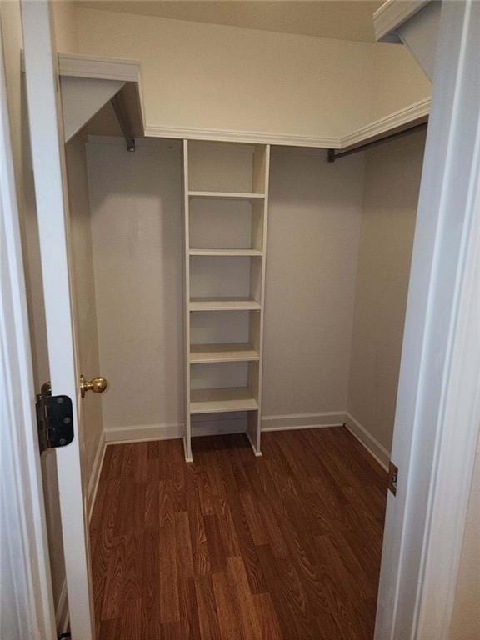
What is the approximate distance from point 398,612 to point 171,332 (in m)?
2.17

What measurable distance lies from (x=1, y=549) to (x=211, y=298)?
213 centimetres

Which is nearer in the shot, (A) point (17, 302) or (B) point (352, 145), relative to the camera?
(A) point (17, 302)

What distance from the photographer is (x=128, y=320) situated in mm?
2717

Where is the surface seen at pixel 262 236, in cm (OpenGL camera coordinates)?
(14, 52, -249)

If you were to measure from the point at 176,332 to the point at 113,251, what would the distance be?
68 centimetres

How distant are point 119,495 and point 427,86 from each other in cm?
287

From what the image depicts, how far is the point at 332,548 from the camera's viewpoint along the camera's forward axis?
1.96 metres

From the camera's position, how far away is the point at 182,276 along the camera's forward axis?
2730 mm

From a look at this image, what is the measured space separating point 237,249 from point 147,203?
2.15ft

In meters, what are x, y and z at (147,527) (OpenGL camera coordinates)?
(-0.48, -1.07, -2.07)

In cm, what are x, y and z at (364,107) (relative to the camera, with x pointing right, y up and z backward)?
(84, 144, -272)

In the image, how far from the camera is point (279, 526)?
2096mm

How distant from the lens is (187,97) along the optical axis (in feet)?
8.13

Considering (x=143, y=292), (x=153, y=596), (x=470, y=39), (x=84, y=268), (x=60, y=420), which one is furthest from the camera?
(x=143, y=292)

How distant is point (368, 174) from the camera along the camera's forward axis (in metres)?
2.78

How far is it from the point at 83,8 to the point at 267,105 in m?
1.16

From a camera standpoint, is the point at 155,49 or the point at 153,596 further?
the point at 155,49

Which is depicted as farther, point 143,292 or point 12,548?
point 143,292

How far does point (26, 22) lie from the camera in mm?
669

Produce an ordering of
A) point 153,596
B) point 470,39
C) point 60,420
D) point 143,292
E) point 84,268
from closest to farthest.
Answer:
point 470,39
point 60,420
point 153,596
point 84,268
point 143,292

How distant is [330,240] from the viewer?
2891 mm

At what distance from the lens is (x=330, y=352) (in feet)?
10.1
